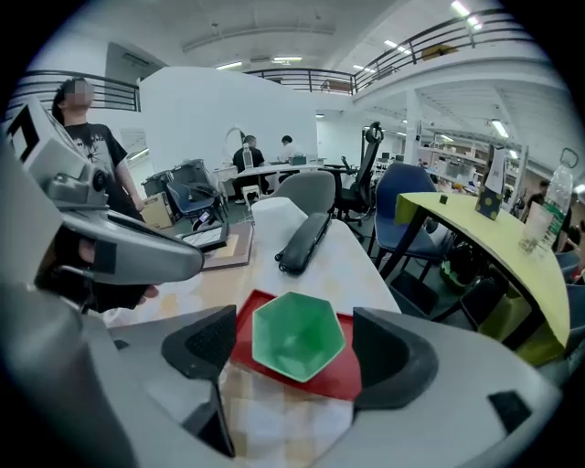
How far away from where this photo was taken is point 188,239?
31.4 cm

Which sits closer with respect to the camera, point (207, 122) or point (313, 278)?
point (313, 278)

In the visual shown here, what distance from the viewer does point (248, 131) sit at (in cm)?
212.1

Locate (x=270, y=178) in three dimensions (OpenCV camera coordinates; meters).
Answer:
(-0.432, -1.138, 2.446)

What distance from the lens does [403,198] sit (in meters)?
0.388

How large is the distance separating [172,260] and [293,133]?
3034mm

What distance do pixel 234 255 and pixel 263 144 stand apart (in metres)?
2.790

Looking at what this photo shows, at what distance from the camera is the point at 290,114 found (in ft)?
6.896

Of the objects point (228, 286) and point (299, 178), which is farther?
point (299, 178)

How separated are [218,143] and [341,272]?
3015 millimetres

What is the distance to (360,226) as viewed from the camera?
1599mm

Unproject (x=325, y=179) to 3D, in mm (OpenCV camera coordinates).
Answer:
(152, -278, 604)

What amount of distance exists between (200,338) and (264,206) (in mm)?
273

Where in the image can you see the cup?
(297, 345)

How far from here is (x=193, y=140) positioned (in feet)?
6.104

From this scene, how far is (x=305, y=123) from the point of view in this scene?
2.240 metres

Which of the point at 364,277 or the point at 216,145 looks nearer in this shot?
the point at 364,277

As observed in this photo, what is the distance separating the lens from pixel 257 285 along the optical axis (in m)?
0.238
